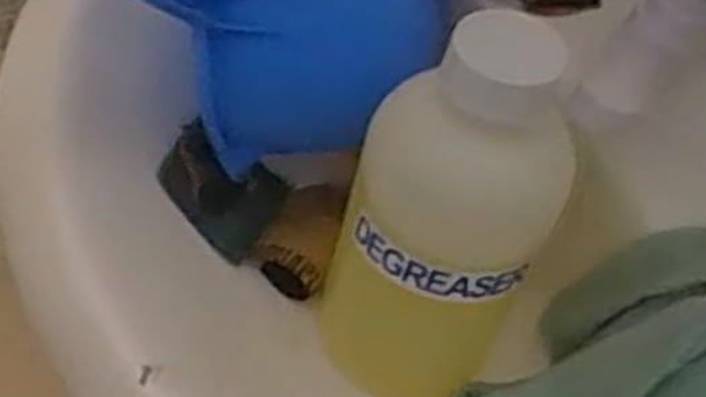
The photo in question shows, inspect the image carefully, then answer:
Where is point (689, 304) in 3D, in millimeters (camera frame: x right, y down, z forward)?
(156, 50, 514)

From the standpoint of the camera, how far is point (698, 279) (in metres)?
0.52

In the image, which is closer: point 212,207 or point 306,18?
point 306,18

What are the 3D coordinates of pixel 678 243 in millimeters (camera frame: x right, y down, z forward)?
(157, 22, 535)

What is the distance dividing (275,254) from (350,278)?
2.19 inches

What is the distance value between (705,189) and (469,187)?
121 mm

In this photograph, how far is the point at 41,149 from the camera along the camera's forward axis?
19.10 inches

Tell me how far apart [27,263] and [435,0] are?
0.24m

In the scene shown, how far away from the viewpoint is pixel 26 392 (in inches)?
47.66

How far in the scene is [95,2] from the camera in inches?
20.24

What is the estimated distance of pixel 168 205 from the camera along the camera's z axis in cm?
56.3

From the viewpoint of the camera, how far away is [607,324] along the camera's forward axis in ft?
1.78

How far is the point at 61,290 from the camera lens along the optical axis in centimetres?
46.6

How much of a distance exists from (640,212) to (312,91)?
0.17 metres

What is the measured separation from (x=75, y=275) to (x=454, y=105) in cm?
19.1

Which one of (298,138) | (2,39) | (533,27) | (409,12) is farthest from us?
(2,39)

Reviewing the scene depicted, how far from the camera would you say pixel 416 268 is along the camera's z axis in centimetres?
48.6

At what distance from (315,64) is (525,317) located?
0.630ft

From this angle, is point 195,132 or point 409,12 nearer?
point 409,12

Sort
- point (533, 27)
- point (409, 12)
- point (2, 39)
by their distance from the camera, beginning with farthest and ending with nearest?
1. point (2, 39)
2. point (409, 12)
3. point (533, 27)

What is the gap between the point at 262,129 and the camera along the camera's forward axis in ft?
1.87

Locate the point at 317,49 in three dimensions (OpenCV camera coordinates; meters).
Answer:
(-0.019, -0.077, 0.527)

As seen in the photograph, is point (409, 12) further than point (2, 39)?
No
